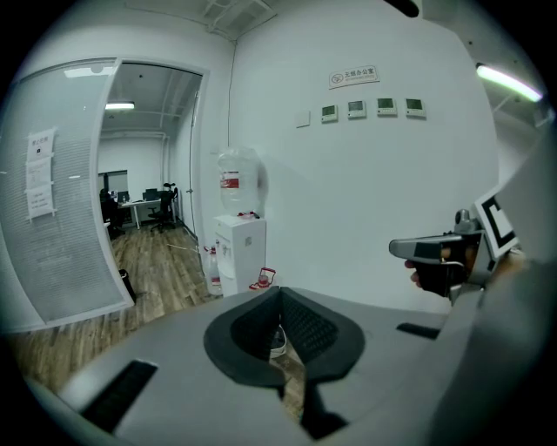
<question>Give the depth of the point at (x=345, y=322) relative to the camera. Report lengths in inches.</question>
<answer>2.2 inches</answer>
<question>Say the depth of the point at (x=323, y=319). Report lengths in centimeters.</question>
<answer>6.3 centimeters</answer>
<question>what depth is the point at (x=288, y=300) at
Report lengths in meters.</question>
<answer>0.094 meters</answer>
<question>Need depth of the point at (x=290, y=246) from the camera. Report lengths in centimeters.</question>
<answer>84.8 centimeters</answer>
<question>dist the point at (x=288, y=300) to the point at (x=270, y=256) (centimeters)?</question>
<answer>92.5 centimeters</answer>
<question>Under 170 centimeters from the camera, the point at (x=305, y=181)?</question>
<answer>yes</answer>
